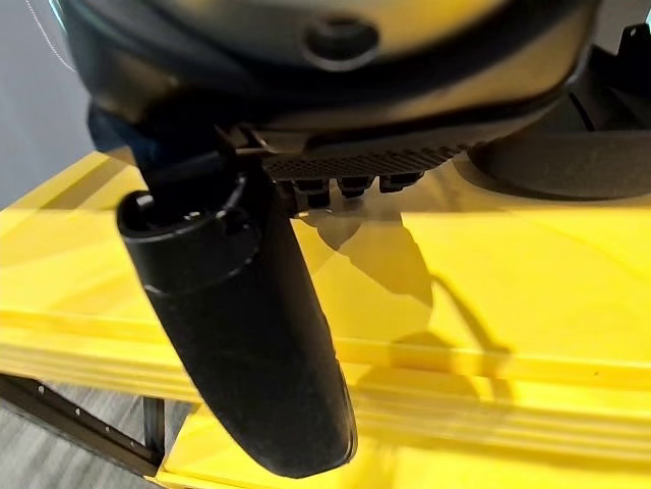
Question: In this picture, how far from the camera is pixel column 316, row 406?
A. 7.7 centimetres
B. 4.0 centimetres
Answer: A. 7.7 centimetres

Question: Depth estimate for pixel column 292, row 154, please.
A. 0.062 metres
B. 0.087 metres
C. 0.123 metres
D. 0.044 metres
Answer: A. 0.062 metres

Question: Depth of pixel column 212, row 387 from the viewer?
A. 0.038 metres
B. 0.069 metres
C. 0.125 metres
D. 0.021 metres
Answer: B. 0.069 metres

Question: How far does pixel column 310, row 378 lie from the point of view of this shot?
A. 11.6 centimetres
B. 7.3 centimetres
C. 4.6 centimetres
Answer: B. 7.3 centimetres

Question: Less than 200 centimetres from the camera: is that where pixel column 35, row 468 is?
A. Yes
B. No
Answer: A. Yes

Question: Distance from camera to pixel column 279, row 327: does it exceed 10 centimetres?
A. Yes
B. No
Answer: B. No

